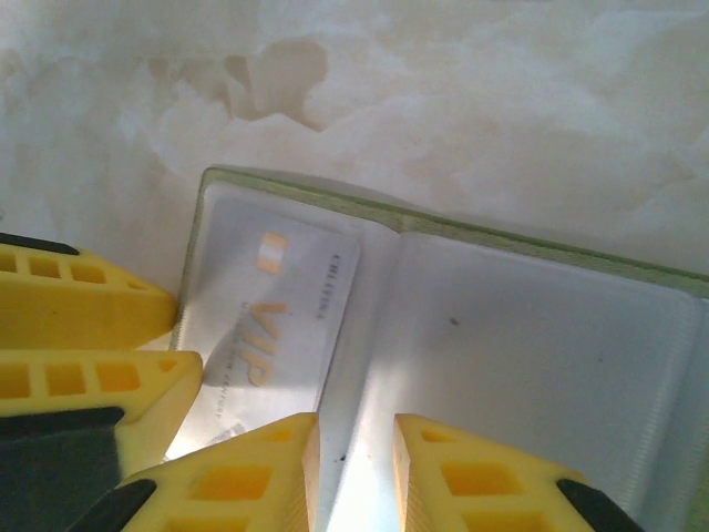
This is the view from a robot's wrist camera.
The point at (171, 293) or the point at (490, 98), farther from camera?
The point at (171, 293).
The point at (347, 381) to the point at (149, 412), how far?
5.2 centimetres.
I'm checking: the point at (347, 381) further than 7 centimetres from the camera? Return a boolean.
True
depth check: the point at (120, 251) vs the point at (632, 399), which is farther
The point at (120, 251).
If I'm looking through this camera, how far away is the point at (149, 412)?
10.4 centimetres.
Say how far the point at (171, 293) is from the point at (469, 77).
12.0 centimetres.
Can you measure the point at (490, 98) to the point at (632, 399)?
8.0 centimetres.
